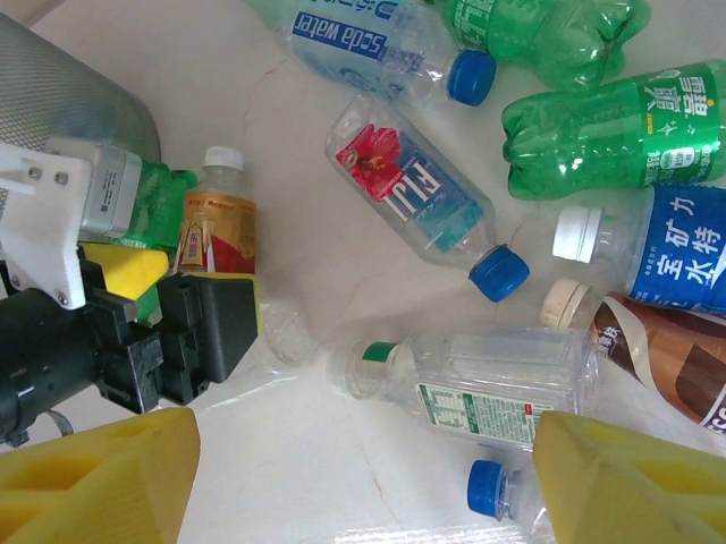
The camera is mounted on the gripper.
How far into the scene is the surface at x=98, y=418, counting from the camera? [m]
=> 0.440 m
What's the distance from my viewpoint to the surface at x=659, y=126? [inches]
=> 8.5 in
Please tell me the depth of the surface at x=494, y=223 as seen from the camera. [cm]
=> 28.0 cm
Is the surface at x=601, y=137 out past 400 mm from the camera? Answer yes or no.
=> No
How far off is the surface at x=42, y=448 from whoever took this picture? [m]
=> 0.072 m
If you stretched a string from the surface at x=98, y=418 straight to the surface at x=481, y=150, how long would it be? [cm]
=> 43.6 cm
